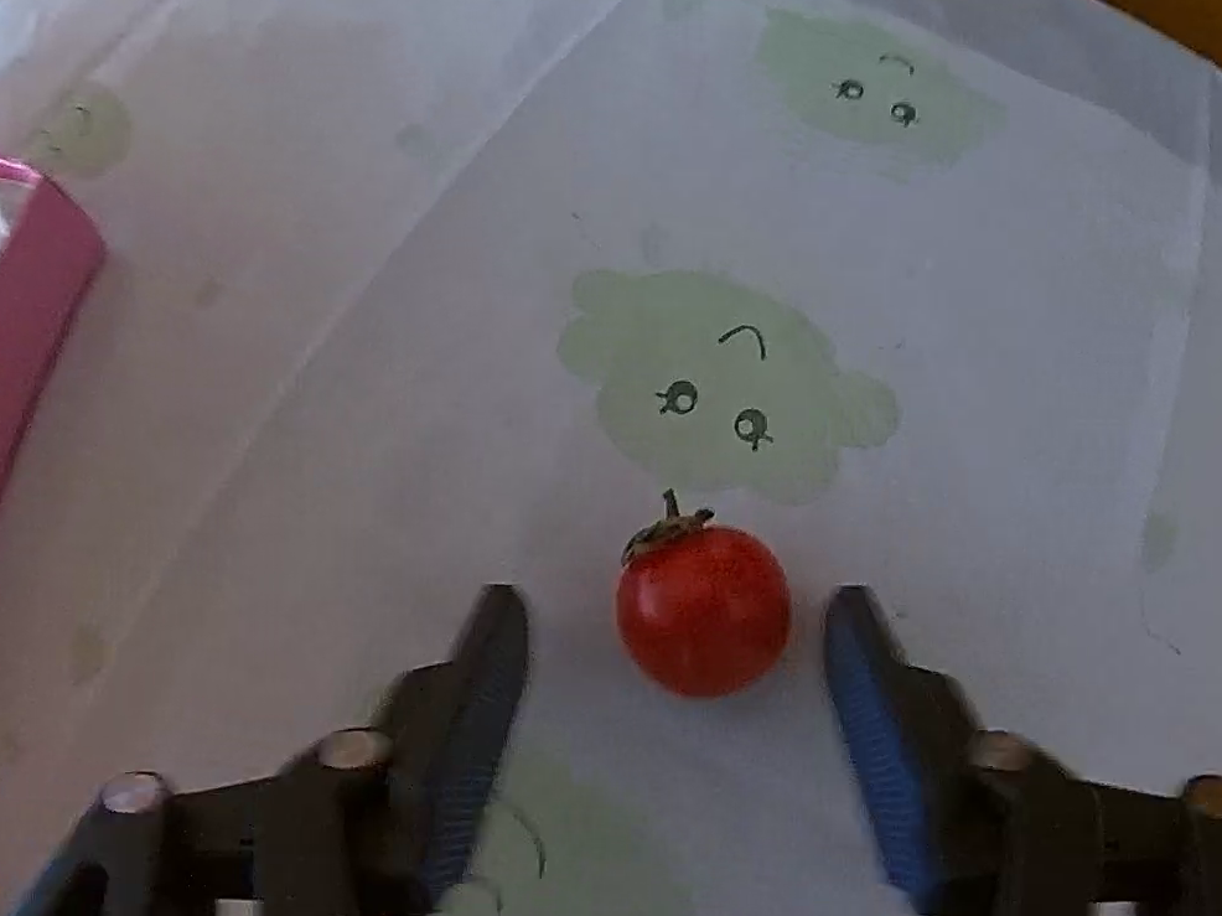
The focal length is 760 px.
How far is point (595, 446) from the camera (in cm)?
14.0
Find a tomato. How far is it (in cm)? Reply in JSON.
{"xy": [700, 600], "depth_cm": 11.0}
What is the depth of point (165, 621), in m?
0.122
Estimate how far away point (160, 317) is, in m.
0.147
